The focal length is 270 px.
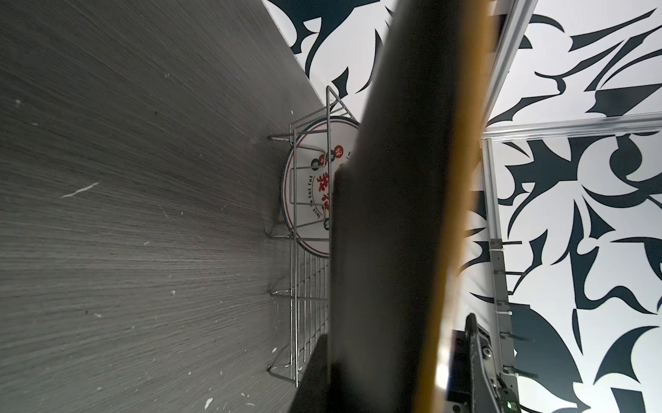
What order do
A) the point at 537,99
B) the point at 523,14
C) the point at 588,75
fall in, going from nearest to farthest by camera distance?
the point at 523,14 → the point at 588,75 → the point at 537,99

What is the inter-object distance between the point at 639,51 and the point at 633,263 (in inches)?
19.04

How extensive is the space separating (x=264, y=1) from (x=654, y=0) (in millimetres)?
649

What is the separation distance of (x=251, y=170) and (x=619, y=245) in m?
0.923

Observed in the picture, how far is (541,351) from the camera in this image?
65.7 cm

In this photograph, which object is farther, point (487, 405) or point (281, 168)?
point (281, 168)

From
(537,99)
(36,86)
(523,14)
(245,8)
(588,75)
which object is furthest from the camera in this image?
(537,99)

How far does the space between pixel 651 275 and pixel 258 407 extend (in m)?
0.944

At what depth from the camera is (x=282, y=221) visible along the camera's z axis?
46.6cm

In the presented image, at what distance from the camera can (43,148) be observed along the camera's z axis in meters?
0.180

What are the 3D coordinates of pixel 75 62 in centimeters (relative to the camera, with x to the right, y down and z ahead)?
(-17.6, -9.3, 19.5)

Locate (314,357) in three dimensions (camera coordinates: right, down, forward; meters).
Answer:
(-0.005, 0.043, 0.083)

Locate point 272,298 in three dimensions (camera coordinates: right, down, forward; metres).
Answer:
(-0.090, 0.136, 0.433)

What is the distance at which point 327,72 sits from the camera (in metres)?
0.617

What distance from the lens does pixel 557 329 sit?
0.655 meters

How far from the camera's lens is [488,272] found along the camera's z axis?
73.4 cm

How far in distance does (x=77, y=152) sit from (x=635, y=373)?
1.070m

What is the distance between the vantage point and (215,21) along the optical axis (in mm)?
321

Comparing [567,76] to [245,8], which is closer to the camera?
[245,8]

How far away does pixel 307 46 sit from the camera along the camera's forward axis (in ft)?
1.780

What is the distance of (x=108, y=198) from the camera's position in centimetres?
21.4

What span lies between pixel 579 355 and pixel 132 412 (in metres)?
0.903

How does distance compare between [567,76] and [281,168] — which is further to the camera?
[567,76]
